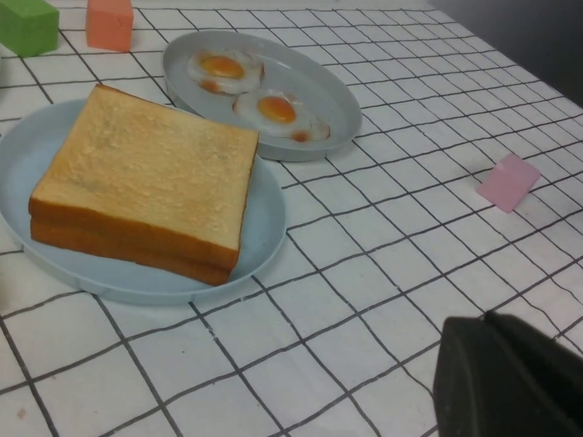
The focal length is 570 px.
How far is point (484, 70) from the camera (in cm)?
88.8
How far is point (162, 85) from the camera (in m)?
0.527
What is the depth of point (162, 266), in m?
0.352
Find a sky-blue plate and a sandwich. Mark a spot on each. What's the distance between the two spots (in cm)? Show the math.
Sky-blue plate: pixel (13, 170), depth: about 37.1 cm
Sandwich: pixel (140, 184), depth: about 34.9 cm
Gap across the image: about 8.7 cm
Depth gap = 37.1 - 34.9 = 2.2 cm
Distance = sqrt(gap across the image^2 + depth gap^2) = sqrt(8.7^2 + 2.2^2) = 9.0 cm
